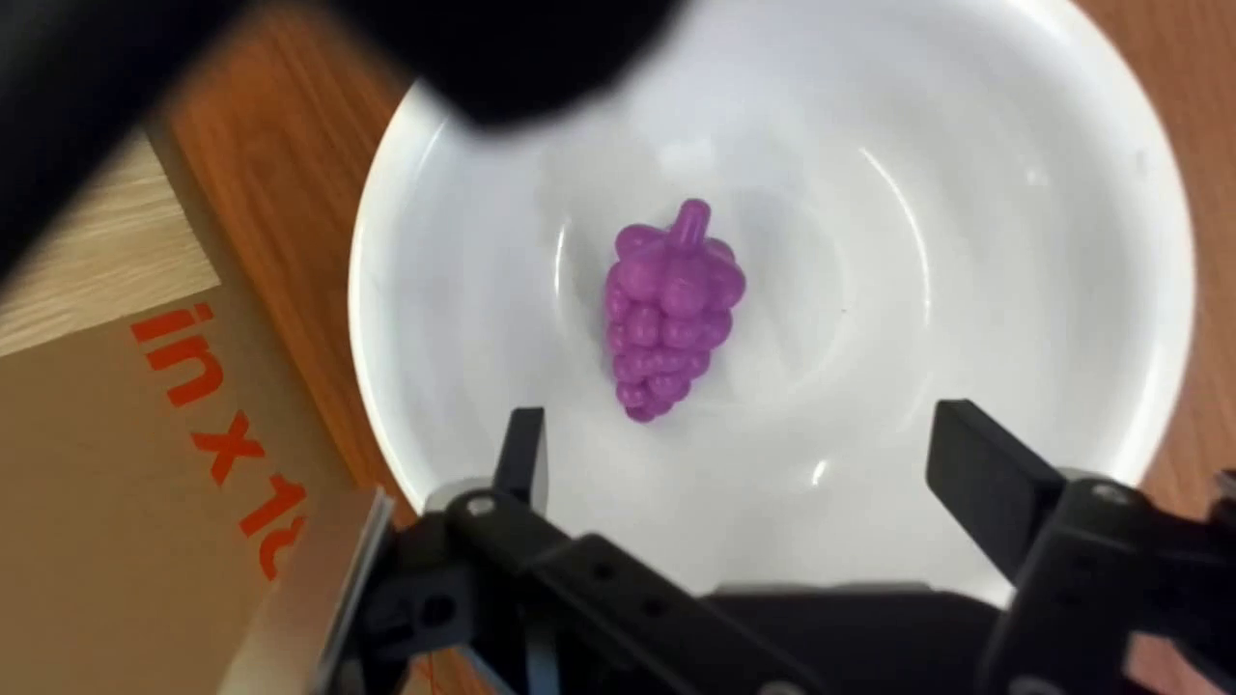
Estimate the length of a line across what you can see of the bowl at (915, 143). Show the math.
True size ≈ 20.7 cm
Edges: (350, 300), (1193, 300)
Size in pixels = 1193 − 350 = 843 px
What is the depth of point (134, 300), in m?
0.242
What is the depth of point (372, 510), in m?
0.110
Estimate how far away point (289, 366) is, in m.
0.283
